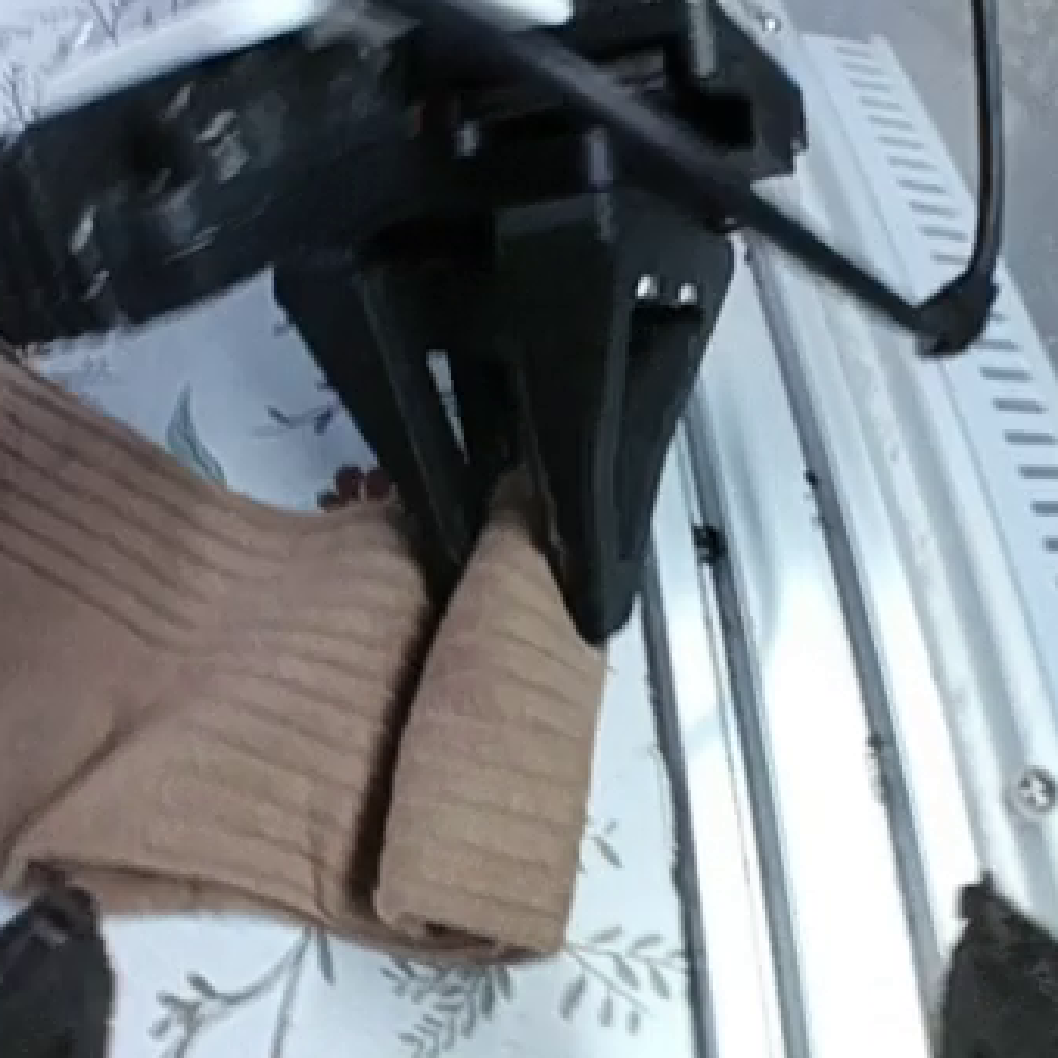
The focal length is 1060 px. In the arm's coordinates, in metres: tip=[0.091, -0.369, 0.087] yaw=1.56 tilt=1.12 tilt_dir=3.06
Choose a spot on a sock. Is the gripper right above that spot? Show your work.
Sock: at (197, 698)
Going straight down, the gripper lands at: (458, 1038)
Gap right in the image ≈ -0.048 m
Gap up in the image ≈ 0.053 m
Image right, in the arm's axes = (cos(yaw), sin(yaw)) = (cos(1.56), sin(1.56)) = (0.011, 1.000)
Image up, in the arm's axes = (-sin(yaw), cos(yaw)) = (-1.000, 0.011)
Move = gap right × image right + gap up × image up = -0.048 × (0.011, 1.000) + 0.053 × (-1.000, 0.011) = (-0.054, -0.047) m
New position = tip + move = (0.091, -0.369) + (-0.054, -0.047) = (0.037, -0.416) m
Distance to move = √((-0.054)² + (-0.047)²) = 0.072 m
Lined up (within 0.02 m)? 0.072 ≥ 0.02, so no
